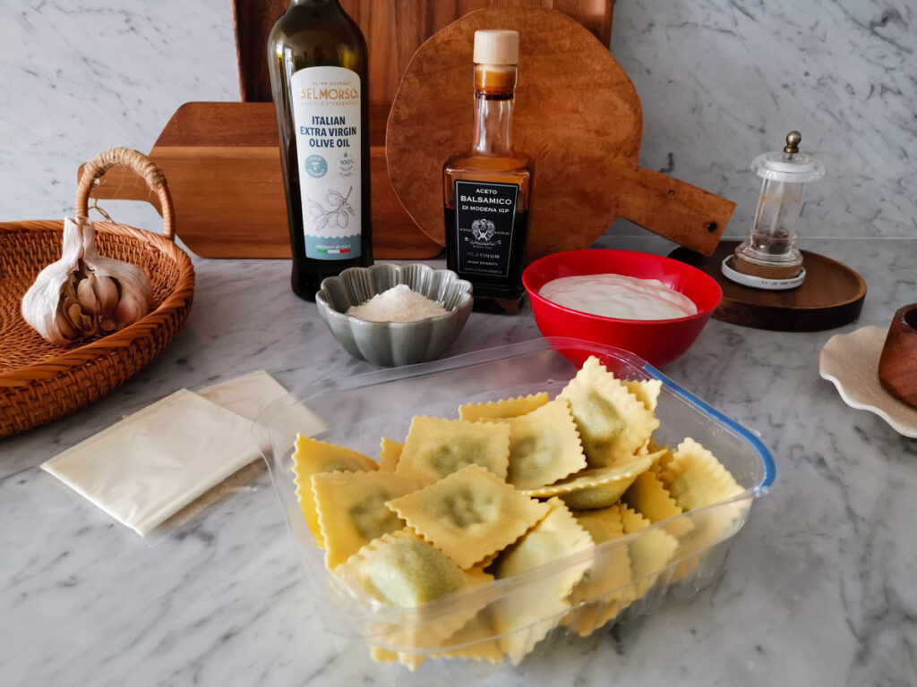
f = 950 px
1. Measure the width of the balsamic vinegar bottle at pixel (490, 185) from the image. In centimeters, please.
6.2 centimeters
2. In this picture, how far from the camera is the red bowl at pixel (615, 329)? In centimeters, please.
58.4 centimeters
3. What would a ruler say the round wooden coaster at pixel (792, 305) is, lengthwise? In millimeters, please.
146 millimeters
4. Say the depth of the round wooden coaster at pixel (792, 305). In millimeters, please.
691 millimeters
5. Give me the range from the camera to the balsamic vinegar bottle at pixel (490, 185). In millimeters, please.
658 millimeters
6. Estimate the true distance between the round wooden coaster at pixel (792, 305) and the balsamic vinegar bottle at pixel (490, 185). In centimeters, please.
23.7 centimeters
